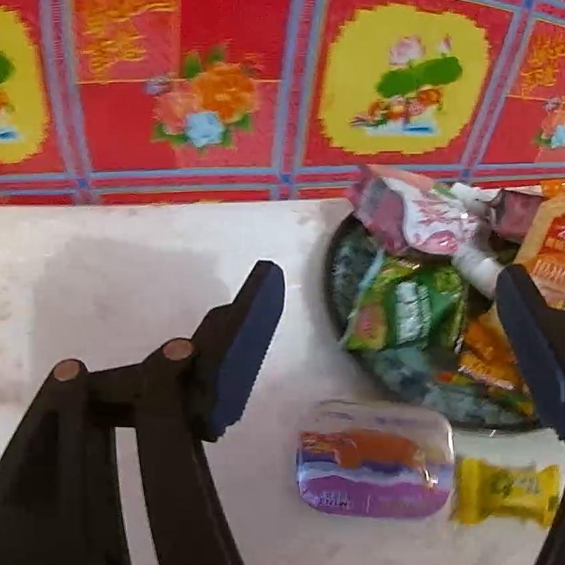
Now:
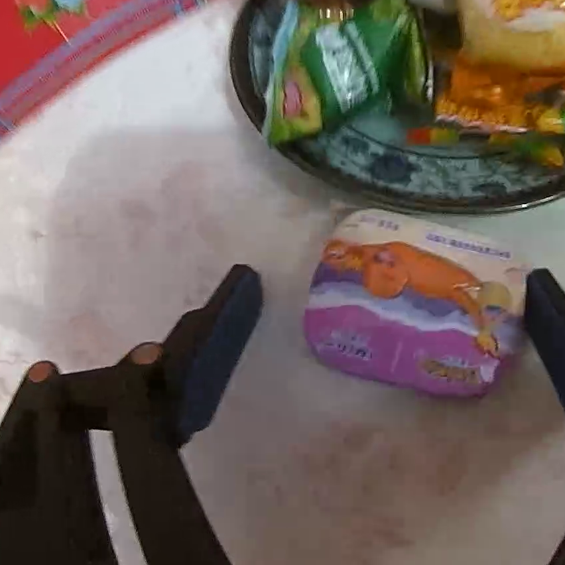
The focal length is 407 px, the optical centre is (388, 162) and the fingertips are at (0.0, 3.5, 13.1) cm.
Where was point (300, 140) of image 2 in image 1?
[363, 350]
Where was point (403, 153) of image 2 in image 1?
[424, 379]
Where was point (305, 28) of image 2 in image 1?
[387, 274]
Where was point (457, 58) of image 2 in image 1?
[477, 320]
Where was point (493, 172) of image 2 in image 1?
[480, 408]
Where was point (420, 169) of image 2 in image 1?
[432, 392]
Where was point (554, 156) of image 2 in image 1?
[526, 407]
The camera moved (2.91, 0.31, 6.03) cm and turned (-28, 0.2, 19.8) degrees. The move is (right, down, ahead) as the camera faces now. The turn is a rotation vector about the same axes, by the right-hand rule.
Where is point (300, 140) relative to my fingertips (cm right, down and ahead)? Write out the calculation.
Same point in image 1: (363, 350)
Lens distortion: significant, but it mostly cancels in the depth
Corrected for the turn = (363, 350) rotated by (28, -0.2, -19.8) degrees = (391, 141)
Parallax in x = 391 - 300 = 91 px
Pixels from centre = 391 - 388 = 3 px
Depth = (focal length · move right - pixels from centre · move ahead) / parallax = (407 · 2.91 - 3 · 6.03) / 91 = (1184.37 - 18.09) / 91 = 1166.28 / 91 = 12.8 cm
Right of the camera = (x - centre x) · depth / focal length = (300 - 388) · 12.8 / 407 = -2.8 cm
Down from the camera = (y - centre y) · depth / focal length = (140 - 162) · 12.8 / 407 = -0.7 cm
Offset = (right, down, depth) - fingertips = (-2.8, -0.7, 12.8) - (0.0, 3.5, 13.1) = (-2.8, -4.2, -0.3) cm
If I closed now, would that point be between the fingertips? no
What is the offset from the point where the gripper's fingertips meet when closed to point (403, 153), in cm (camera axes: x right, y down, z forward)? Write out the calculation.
Same point in image 1: (424, 379)
Lens distortion: too large to triangulate
Estimated depth ≈ 13.4 cm
Right of the camera = (x - centre x) · depth / focal length = (403 - 388) · 13.4 / 407 = 0.5 cm
Down from the camera = (y - centre y) · depth / focal length = (153 - 162) · 13.4 / 407 = -0.3 cm
Offset = (right, down, depth) - fingertips = (0.5, -0.3, 13.4) - (0.0, 3.5, 13.1) = (0.5, -3.8, 0.3) cm
If I closed now, would that point be between the fingertips? no
